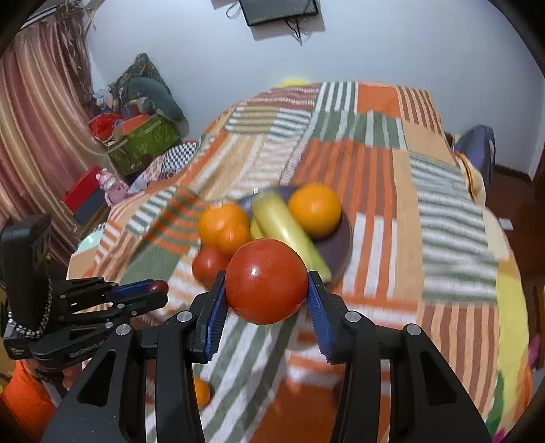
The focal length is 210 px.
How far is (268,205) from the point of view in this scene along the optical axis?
0.22 m

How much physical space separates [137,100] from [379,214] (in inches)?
66.11

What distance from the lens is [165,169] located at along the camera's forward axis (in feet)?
2.87

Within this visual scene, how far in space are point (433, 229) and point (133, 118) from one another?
164.6 cm

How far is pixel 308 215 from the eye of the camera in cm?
22.5

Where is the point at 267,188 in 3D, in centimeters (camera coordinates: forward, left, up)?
(31.8, -0.2, 5.6)

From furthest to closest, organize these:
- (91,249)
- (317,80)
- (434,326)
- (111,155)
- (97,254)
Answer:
(111,155), (317,80), (91,249), (97,254), (434,326)

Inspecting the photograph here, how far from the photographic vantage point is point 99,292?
15.3 centimetres

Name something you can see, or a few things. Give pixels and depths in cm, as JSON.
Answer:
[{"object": "small orange", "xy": [201, 392], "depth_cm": 14.0}, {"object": "big red tomato", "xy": [266, 279], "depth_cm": 9.6}]

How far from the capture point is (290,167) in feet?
1.17

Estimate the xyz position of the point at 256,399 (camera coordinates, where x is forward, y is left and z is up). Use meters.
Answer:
(0.144, 0.009, -0.158)

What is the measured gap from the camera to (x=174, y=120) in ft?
4.46

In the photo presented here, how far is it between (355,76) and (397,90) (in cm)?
69.7

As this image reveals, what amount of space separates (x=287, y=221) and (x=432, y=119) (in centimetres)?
49.9

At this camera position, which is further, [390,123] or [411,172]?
[390,123]

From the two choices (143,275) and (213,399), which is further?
(143,275)

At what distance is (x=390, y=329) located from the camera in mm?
69

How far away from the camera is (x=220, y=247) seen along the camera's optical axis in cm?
21.6
